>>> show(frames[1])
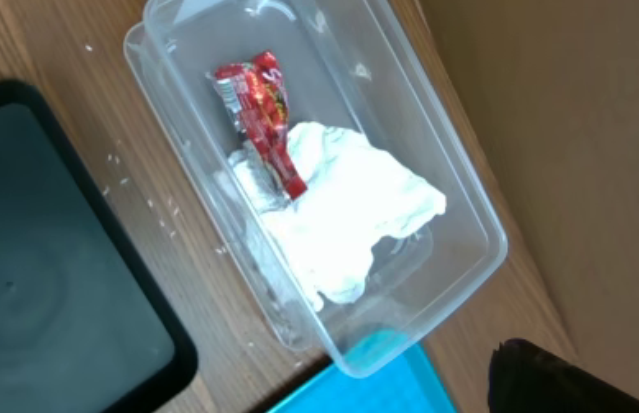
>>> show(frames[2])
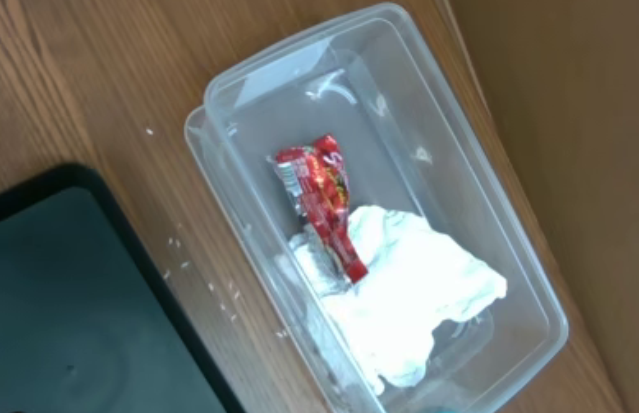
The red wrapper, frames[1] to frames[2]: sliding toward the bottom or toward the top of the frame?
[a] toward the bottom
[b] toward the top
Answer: [a]
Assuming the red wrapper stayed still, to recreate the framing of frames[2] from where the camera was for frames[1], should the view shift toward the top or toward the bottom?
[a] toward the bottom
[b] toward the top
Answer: [b]
